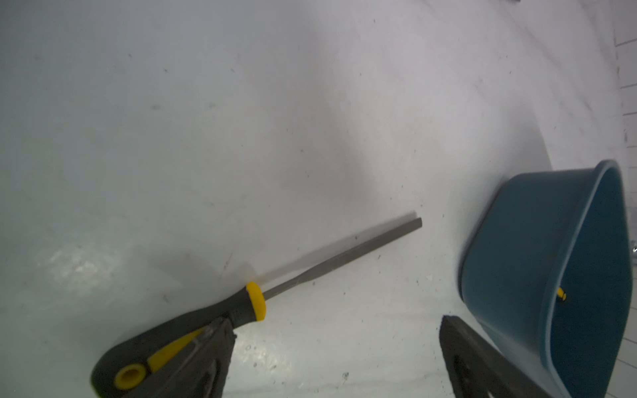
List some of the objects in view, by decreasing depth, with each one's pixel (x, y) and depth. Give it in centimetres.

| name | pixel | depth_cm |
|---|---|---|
| small yellow object | [257, 299] | 10.8 |
| small yellow object | [130, 376] | 8.7 |

